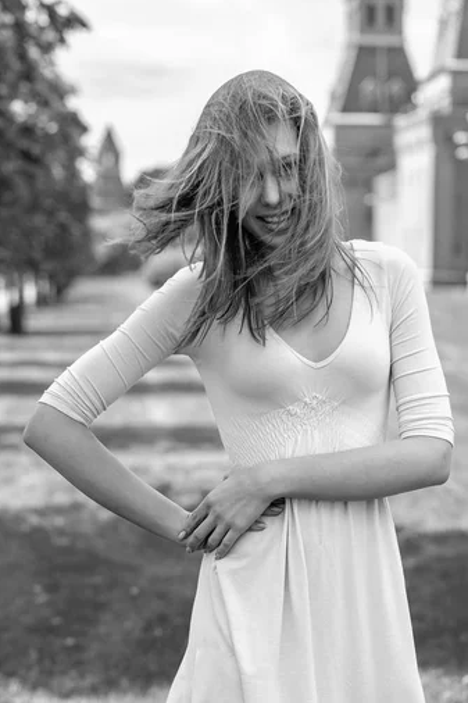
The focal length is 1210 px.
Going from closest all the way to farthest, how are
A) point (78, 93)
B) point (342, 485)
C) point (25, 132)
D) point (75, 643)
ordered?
point (342, 485)
point (75, 643)
point (25, 132)
point (78, 93)

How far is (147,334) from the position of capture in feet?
8.32

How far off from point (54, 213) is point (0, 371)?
3417 mm

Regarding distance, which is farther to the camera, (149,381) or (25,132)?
(149,381)

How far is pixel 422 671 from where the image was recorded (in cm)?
554

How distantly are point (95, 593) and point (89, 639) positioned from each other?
875 mm

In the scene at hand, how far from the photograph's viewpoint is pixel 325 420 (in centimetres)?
243

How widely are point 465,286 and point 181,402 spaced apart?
34.8 metres

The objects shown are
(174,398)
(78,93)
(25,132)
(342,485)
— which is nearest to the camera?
(342,485)

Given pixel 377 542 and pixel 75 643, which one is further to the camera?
pixel 75 643

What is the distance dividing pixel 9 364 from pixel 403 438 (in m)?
21.2

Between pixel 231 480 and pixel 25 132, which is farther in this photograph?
pixel 25 132

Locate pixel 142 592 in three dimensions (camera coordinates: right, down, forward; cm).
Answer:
(-55, 144, 723)

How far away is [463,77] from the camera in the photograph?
53.8 meters

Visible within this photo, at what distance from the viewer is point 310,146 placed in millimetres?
2371

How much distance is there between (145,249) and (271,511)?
645 millimetres

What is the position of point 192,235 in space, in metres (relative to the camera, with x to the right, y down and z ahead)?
(-0.09, -0.24, 2.52)

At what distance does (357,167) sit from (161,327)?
219 ft

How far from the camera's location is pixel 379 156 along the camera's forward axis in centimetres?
6812

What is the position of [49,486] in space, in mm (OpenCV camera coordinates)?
(-1629, 1194, 10667)

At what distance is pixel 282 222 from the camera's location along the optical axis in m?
2.39

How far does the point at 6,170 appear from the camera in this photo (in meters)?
14.0

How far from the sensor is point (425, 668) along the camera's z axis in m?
5.61
